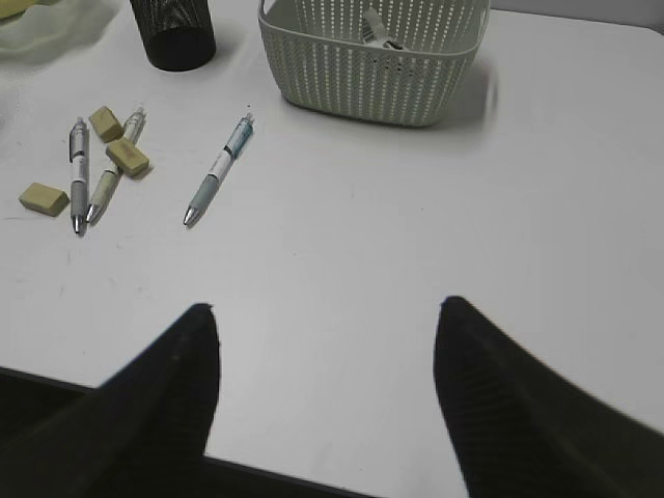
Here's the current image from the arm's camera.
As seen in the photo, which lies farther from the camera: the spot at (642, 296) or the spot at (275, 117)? Between the spot at (642, 296) and the spot at (275, 117), the one lying at greater depth is the spot at (275, 117).
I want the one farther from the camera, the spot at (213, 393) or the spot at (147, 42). Between the spot at (213, 393) and the spot at (147, 42), the object deeper in the scene is the spot at (147, 42).
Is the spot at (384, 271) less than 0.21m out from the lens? no
